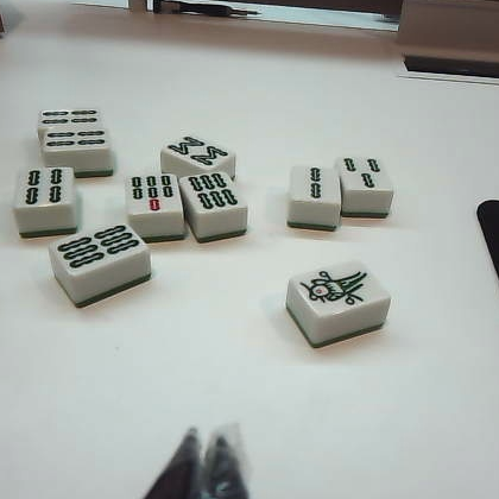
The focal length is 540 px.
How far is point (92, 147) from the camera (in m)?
0.367
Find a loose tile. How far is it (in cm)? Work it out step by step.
Location: (100, 264)
Opposite edges: (55, 279), (146, 246)
Size in the image = sqrt((146 - 55)^2 + (279 - 246)^2) = 97 px
True size: about 4.9 cm
Depth = focal length * true size / size in the image = 540 * 4.9 / 97 = 27.3 cm
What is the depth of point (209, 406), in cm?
23.8
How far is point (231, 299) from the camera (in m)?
0.292
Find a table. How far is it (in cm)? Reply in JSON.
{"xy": [258, 419], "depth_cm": 23.5}
